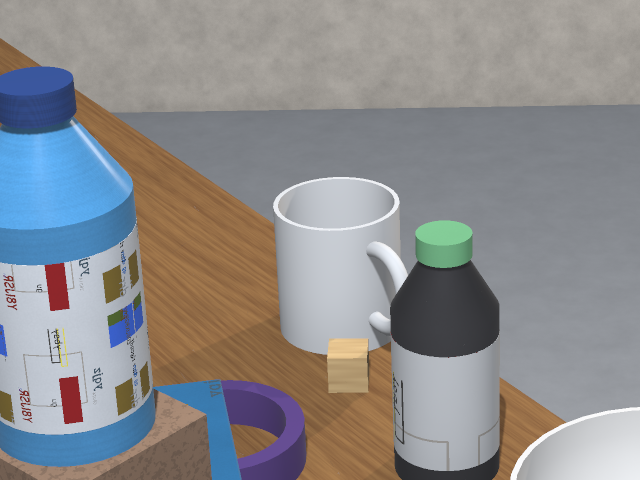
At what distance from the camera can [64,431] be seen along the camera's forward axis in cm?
68.8

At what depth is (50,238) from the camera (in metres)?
0.651

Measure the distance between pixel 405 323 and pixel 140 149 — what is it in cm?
53.3

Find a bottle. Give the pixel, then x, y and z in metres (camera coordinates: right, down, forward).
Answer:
(445, 362), at (0.066, 0.064, 0.928)

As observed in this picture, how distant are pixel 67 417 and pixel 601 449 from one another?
340 mm

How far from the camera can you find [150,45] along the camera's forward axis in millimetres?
3935

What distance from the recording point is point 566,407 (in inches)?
110.32

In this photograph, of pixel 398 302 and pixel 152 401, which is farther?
pixel 398 302

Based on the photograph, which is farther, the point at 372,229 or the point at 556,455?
the point at 372,229

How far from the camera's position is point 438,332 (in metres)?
0.921

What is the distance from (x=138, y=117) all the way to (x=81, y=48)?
0.199m

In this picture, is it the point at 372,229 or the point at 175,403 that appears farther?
the point at 372,229

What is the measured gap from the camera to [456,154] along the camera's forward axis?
3718 mm

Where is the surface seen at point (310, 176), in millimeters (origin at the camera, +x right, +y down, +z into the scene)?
(-20, -131, 3649)

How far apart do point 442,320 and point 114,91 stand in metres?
3.138

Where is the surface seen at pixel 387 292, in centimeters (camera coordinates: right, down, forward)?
(4.2, 3.3, 110.2)

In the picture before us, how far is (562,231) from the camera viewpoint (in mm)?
3368

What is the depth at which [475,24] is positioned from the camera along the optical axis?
3.865m
